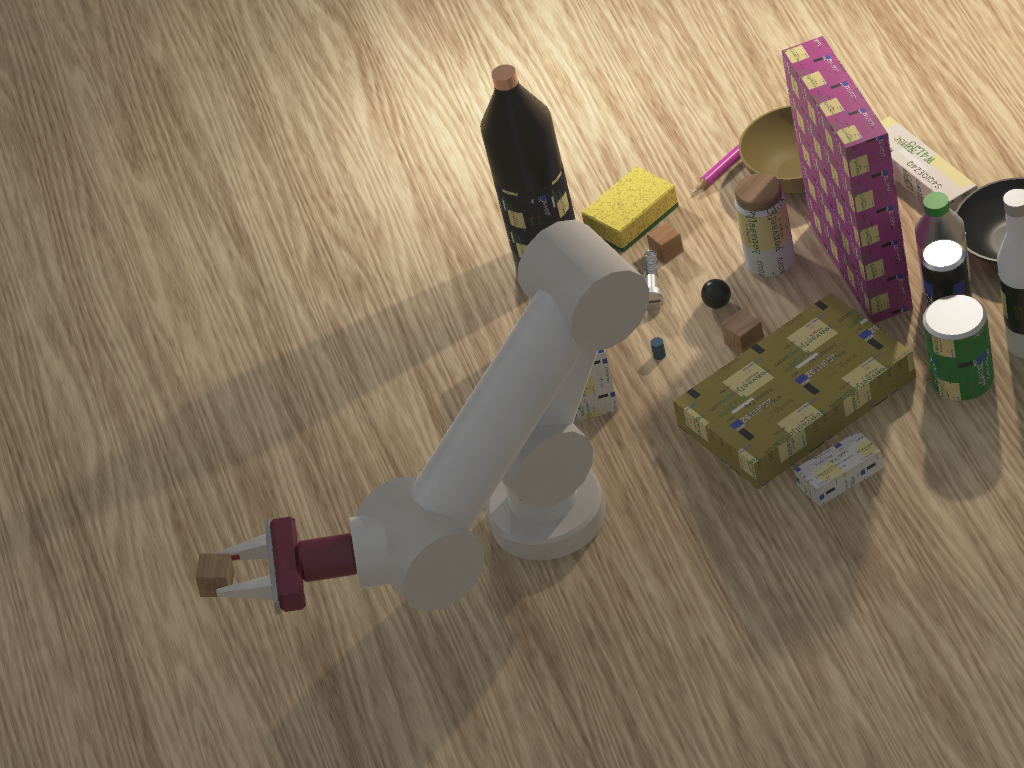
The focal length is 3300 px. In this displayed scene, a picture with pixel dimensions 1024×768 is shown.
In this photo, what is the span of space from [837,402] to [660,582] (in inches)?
12.03

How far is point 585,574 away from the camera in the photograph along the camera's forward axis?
3.788m

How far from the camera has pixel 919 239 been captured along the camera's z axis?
3.932 meters

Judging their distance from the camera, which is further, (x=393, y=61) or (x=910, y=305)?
(x=393, y=61)

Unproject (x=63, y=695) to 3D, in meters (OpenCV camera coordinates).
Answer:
(-0.518, 0.360, 3.807)

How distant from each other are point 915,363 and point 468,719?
27.98 inches

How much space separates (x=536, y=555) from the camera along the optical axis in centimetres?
380.6

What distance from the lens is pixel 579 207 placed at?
166.83 inches

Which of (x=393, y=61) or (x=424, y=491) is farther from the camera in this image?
(x=393, y=61)

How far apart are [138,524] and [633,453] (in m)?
0.606

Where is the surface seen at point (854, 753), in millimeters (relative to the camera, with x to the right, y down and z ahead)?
(367, 396, 3533)

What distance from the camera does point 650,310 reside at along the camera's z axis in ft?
13.377

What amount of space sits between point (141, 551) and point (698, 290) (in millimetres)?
758

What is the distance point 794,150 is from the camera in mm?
4227

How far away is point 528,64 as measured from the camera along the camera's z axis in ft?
14.641

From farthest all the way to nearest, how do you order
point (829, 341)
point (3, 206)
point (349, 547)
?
point (3, 206) → point (829, 341) → point (349, 547)

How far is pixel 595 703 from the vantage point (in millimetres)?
3649
